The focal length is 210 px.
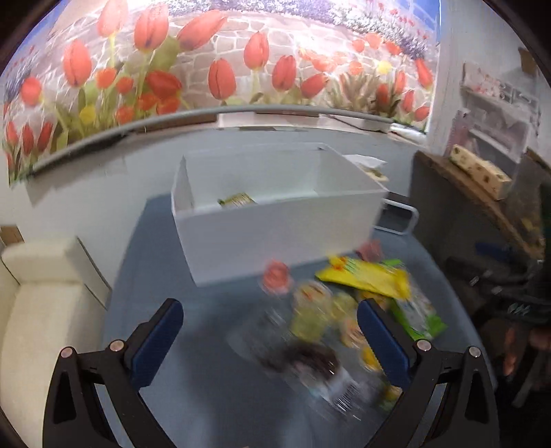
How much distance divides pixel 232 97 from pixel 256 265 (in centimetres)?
37.7

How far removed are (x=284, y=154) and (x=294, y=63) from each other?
24.2 cm

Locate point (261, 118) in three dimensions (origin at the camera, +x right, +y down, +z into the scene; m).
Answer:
(-0.028, -0.346, 0.544)

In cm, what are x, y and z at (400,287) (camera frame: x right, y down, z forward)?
(17.2, 6.6, 24.0)

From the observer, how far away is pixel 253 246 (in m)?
0.260

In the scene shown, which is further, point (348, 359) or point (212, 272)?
point (212, 272)

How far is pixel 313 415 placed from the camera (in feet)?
0.524

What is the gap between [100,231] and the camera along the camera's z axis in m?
0.535

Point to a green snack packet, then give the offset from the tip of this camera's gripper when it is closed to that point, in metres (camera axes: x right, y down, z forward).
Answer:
[236,199], offset (-0.066, -0.108, 0.258)

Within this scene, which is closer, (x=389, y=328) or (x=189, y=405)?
(x=389, y=328)

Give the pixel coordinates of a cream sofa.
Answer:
(38, 310)

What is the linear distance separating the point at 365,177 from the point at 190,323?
0.332m

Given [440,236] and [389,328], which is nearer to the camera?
[389,328]

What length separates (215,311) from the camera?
251 millimetres

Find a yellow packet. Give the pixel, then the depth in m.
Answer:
(365, 277), 0.258 m

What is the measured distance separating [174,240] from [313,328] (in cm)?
26.6

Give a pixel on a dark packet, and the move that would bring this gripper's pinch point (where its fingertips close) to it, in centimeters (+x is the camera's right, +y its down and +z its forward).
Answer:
(310, 362), offset (4.3, 10.1, 7.0)

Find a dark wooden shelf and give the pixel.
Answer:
(482, 207)

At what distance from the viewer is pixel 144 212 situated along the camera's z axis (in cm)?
40.6

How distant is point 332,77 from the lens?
408mm

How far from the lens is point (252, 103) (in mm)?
420

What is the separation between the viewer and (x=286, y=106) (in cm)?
44.0

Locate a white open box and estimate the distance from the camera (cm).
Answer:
(276, 227), 25.0 cm
